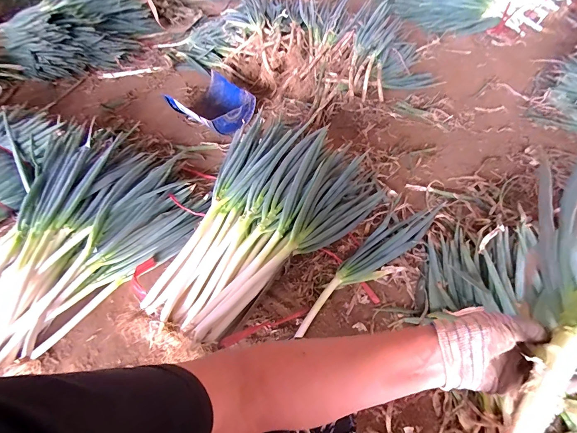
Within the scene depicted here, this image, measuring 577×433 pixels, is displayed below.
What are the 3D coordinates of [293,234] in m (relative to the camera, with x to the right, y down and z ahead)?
(0.013, 0.051, 0.849)

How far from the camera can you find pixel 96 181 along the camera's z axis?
1162mm

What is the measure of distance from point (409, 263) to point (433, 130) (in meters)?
0.825

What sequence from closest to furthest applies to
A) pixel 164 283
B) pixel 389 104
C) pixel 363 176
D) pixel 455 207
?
pixel 164 283 < pixel 455 207 < pixel 363 176 < pixel 389 104

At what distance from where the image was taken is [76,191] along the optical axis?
3.725ft

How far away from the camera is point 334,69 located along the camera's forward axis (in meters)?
1.709

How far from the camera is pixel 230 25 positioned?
2.192 meters

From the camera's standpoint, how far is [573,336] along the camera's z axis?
0.303 metres

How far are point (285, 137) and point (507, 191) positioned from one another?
0.876 metres

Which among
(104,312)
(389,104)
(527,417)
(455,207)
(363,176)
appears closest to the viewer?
(527,417)

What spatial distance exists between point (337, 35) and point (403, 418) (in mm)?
1990

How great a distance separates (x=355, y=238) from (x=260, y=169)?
40.9cm

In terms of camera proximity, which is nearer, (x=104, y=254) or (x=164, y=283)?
(x=164, y=283)

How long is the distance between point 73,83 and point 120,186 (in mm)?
1513

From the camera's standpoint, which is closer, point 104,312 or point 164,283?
point 164,283

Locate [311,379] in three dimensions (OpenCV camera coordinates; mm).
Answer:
(24, 171, 321)

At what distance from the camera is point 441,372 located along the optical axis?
0.333 meters

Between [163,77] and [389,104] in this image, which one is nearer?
[389,104]

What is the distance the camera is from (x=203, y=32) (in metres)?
2.350

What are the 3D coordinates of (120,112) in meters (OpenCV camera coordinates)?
(-1.020, -0.630, 1.863)

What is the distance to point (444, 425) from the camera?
71.1 centimetres

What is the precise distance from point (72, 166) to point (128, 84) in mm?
1261

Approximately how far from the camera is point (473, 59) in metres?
2.100
